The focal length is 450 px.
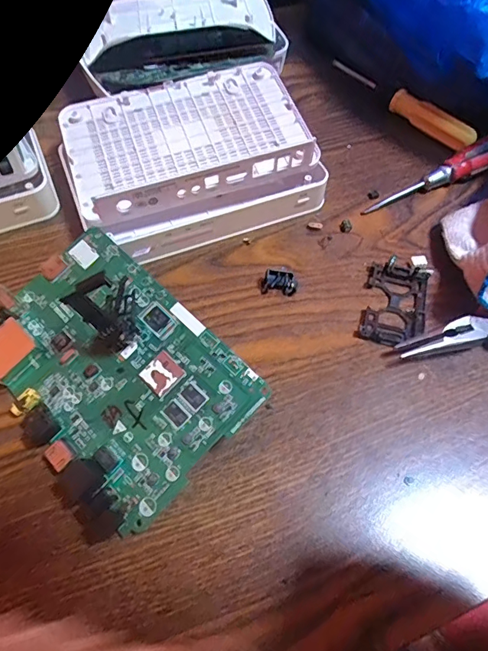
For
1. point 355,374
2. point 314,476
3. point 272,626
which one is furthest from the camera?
point 355,374

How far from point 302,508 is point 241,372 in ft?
0.26

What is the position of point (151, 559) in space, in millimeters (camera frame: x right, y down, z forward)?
(-46, 116, 225)

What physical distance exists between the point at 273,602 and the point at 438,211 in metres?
0.29

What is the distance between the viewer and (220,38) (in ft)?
1.20

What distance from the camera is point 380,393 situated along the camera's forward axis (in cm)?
27.5

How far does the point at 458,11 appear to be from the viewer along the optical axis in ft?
1.03

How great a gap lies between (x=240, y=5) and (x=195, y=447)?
1.354 feet

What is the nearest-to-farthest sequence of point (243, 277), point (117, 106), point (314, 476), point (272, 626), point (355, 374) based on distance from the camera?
point (272, 626) < point (314, 476) < point (355, 374) < point (243, 277) < point (117, 106)

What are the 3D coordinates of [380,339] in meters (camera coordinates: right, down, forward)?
(0.087, 0.009, 0.289)

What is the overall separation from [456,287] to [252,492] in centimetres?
19.7

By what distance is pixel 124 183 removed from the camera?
1.067ft

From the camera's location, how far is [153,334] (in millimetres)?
264

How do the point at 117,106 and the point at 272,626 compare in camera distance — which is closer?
the point at 272,626

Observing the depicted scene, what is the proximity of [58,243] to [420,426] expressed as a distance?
0.27 meters

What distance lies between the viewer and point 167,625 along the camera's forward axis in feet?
0.69

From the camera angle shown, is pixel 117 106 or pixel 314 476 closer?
pixel 314 476

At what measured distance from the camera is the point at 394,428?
0.862 ft

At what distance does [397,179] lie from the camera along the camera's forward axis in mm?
369

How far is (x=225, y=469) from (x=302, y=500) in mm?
44

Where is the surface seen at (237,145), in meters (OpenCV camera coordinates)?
(-0.005, -0.136, 0.342)

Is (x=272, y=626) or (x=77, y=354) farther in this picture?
(x=77, y=354)

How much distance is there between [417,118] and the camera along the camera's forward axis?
392mm
